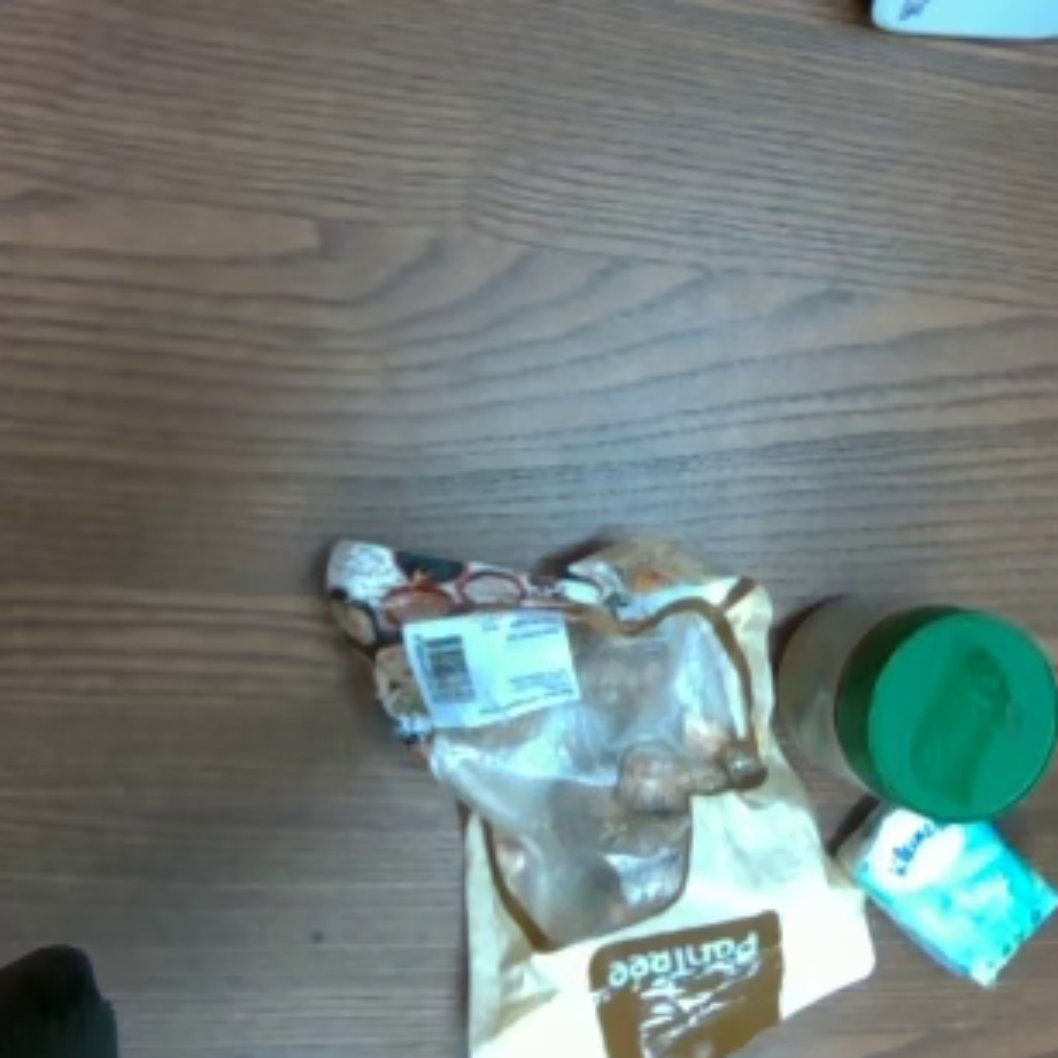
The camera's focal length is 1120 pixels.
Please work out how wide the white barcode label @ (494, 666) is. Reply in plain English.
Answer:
The true width of the white barcode label @ (494, 666) is 48 mm.
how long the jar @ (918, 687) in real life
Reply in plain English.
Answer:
Lengthwise, the jar @ (918, 687) comes in at around 102 mm.
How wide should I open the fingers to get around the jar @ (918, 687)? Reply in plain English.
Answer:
The real width of the jar @ (918, 687) is roughly 61 mm.
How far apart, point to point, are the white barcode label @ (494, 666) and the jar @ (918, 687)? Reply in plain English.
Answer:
The real-world distance between the white barcode label @ (494, 666) and the jar @ (918, 687) is approximately 130 mm.
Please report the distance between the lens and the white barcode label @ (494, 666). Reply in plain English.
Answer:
The distance between the lens and the white barcode label @ (494, 666) is 347 mm.
